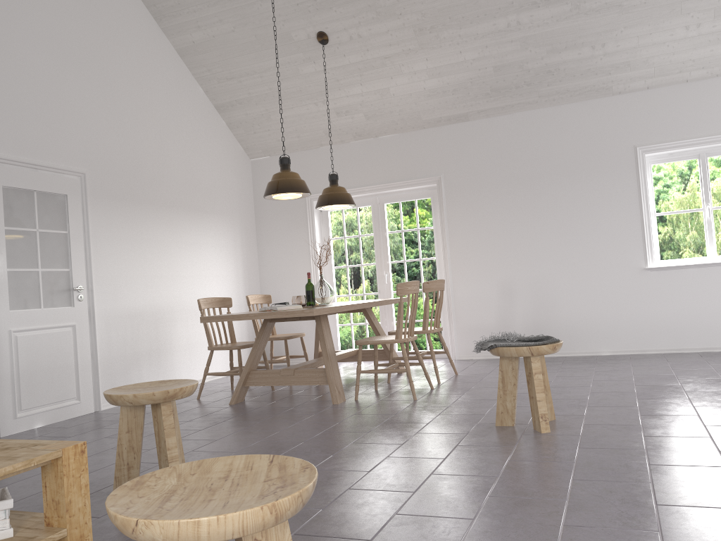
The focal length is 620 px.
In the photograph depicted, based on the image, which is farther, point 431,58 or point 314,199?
point 314,199

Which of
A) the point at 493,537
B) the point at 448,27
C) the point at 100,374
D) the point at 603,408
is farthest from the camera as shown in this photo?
the point at 448,27

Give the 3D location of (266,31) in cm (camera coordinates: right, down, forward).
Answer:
(-96, -245, 639)

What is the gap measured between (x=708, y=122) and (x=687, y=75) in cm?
50

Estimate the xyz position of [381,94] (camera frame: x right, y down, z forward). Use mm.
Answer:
(227, -1920, 6825)

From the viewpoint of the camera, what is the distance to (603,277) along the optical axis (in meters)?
6.42

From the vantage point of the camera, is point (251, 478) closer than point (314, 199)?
Yes

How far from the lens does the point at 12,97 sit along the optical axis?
4.83 m

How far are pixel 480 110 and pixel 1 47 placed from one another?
453cm

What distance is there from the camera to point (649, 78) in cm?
615

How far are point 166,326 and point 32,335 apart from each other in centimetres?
155

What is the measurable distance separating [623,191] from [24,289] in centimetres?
557

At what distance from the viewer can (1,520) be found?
66.1 inches

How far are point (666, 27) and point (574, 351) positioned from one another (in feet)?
10.5

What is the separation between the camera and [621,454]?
2908 mm

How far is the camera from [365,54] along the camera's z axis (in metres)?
6.44

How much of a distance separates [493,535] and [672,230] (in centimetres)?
523

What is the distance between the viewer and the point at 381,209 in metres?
7.55

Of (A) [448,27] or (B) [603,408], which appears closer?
(B) [603,408]

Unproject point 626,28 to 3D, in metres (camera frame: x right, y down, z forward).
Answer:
(2.45, -2.23, 5.76)

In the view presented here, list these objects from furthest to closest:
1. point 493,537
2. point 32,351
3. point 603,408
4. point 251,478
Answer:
1. point 32,351
2. point 603,408
3. point 493,537
4. point 251,478

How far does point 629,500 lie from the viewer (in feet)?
7.62

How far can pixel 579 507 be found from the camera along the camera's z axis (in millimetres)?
2292
